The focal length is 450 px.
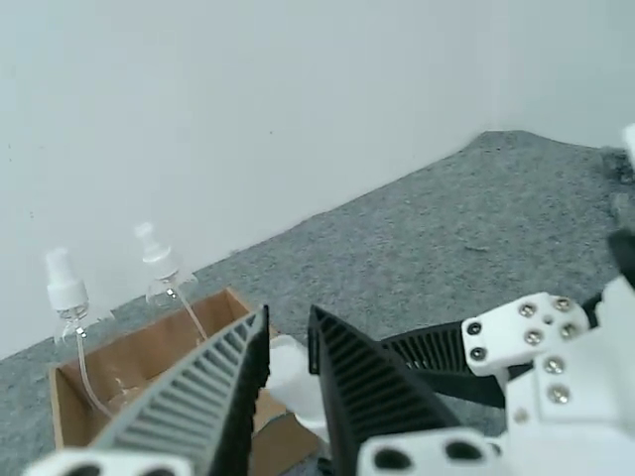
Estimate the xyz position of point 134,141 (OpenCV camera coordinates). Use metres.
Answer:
(-0.183, -0.101, 0.451)

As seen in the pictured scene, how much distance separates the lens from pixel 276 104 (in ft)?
1.687

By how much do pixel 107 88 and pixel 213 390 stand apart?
1.344 ft

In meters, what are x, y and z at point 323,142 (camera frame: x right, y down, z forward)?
(0.009, -0.126, 0.565)

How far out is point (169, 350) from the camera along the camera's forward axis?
1.230 feet

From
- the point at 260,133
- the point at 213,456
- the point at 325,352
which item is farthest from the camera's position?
the point at 260,133

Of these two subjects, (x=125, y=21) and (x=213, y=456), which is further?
(x=125, y=21)

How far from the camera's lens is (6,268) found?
43.5cm

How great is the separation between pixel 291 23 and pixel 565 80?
1.214ft

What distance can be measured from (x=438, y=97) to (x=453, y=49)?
6.5 centimetres

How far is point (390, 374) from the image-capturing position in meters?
0.094

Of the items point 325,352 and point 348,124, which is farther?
point 348,124

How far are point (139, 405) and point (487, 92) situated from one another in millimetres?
705

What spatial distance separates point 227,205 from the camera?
0.533 meters

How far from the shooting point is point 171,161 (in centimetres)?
47.8

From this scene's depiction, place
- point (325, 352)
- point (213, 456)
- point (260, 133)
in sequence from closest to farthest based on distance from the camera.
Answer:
point (213, 456), point (325, 352), point (260, 133)

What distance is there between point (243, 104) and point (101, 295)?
262mm

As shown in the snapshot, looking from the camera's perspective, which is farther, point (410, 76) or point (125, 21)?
point (410, 76)

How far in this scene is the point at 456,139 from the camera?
2.226 feet

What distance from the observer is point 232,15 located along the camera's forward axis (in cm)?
45.2

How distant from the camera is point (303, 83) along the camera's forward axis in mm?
520

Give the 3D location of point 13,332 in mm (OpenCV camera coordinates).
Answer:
(-312, 94, 460)

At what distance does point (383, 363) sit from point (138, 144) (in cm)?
42.5
